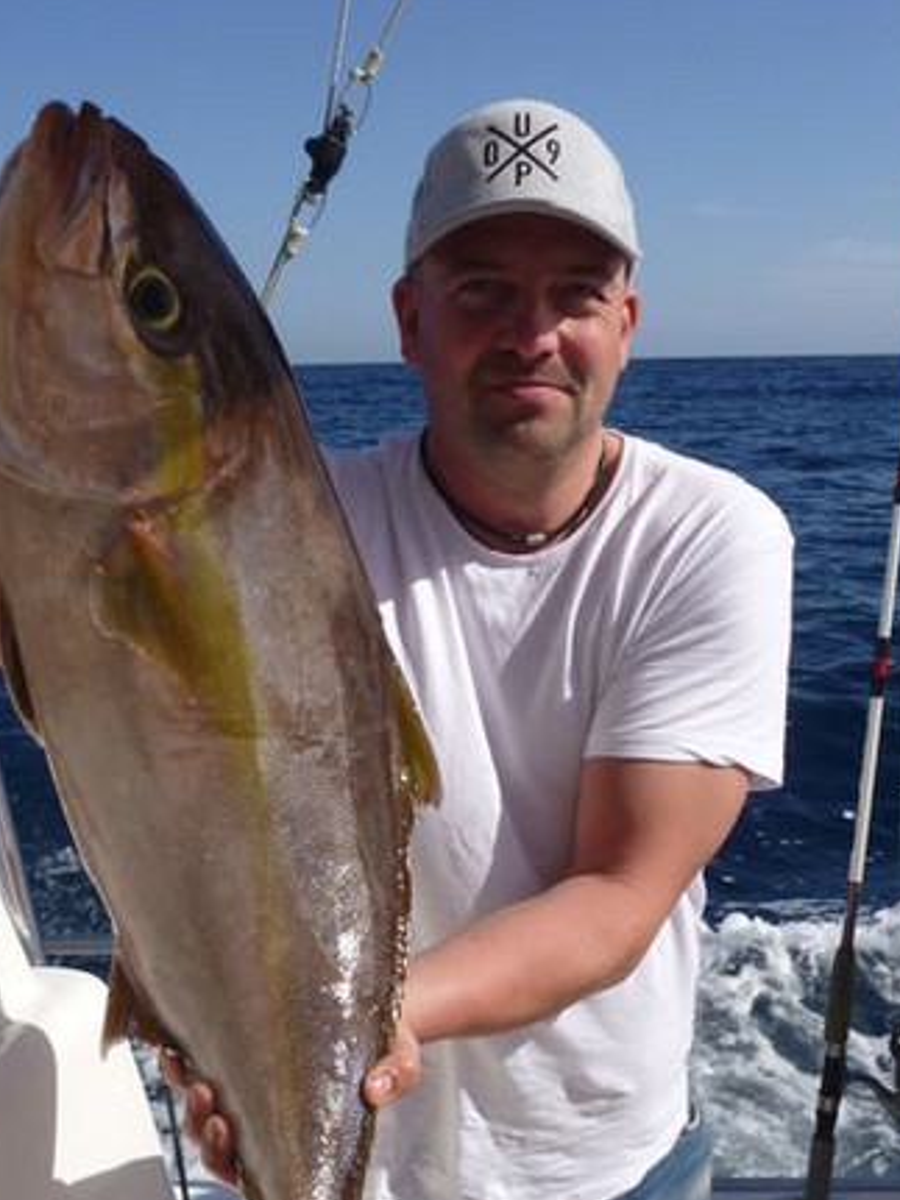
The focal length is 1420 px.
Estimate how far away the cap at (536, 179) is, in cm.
103.5
